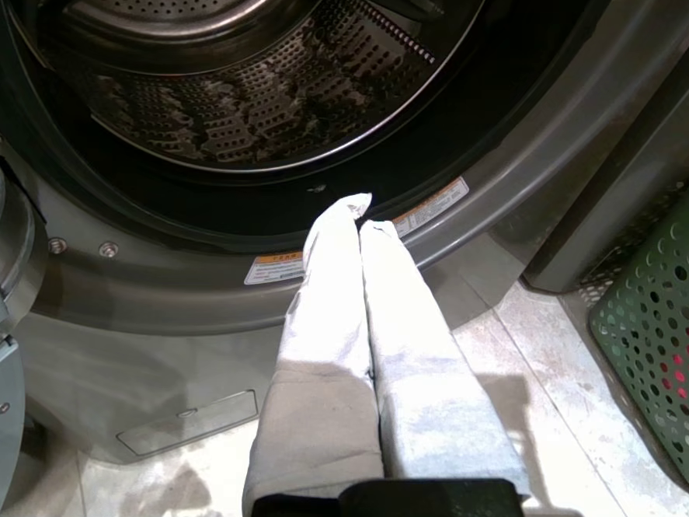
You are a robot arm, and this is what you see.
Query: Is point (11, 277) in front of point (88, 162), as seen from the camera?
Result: yep
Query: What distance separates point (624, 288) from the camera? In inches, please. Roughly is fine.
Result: 31
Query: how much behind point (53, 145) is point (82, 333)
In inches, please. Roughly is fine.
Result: 4
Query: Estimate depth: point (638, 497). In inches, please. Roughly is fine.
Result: 30
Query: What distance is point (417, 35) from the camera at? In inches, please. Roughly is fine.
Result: 26
